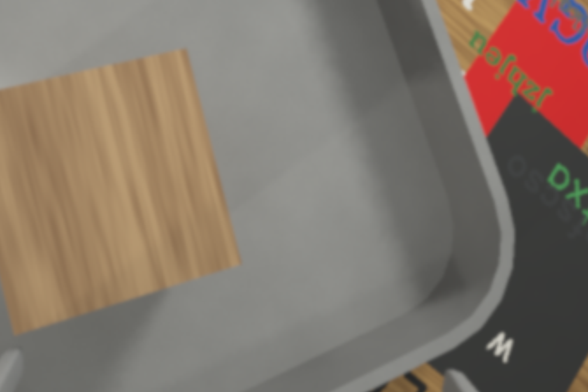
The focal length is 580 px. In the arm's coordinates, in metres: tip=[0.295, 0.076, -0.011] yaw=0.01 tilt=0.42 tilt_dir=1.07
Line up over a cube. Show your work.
Cube: pixel (97, 187)
Spot straight below the gripper: (187, 309)
Gap right in the picture ≈ -0.033 m
Gap up in the picture ≈ 0.039 m
Picture right, in the arm's axes = (cos(yaw), sin(yaw)) = (cos(0.01), sin(0.01)) = (1.000, 0.010)
Picture up, in the arm's axes = (-sin(yaw), cos(yaw)) = (-0.010, 1.000)
Move = gap right × picture right + gap up × picture up = -0.033 × (1.000, 0.010) + 0.039 × (-0.010, 1.000) = (-0.033, 0.039) m
Target = tip + move = (0.295, 0.076) + (-0.033, 0.039) = (0.262, 0.115) m
Length of the move = √((-0.033)² + 0.039²) = 0.051 m
Lined up before moving (within 0.02 m)? 0.051 ≥ 0.02, so no
